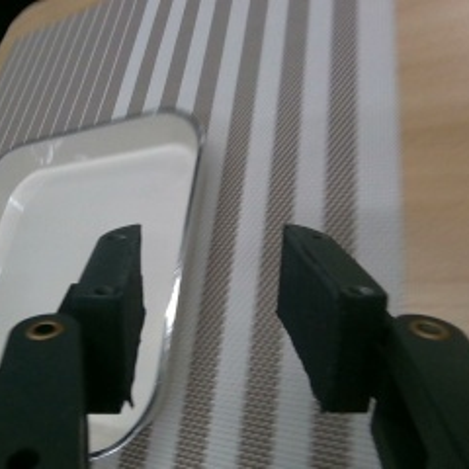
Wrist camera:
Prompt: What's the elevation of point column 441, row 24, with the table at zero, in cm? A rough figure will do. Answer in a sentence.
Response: Its height is 0 centimetres.

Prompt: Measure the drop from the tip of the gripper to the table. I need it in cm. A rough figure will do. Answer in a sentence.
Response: The drop is 5 centimetres.

